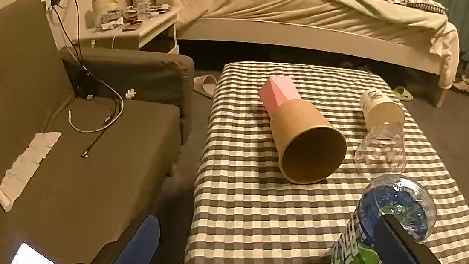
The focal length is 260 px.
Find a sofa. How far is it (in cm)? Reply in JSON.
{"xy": [62, 173], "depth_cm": 54.1}
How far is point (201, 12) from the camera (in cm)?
134.8
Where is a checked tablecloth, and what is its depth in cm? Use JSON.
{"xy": [275, 233], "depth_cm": 27.8}
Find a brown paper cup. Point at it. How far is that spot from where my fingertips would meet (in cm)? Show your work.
Where the fingertips would meet: at (264, 209), depth ≈ 13.1 cm
Brown paper cup: at (309, 143), depth ≈ 36.6 cm
Forward = object depth - fingertip depth = 36.6 - 13.1 = 23.5 cm
Right of the fingertips ≈ 6.3 cm
Down from the fingertips ≈ -3.1 cm
Straight-line distance = √(forward² + right² + down²) = √(23.5² + 6.3² + (-3.1)²) = 24.5 cm
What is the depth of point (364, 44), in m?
1.39
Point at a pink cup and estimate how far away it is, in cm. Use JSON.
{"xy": [279, 94], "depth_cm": 39.8}
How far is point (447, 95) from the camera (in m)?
1.79
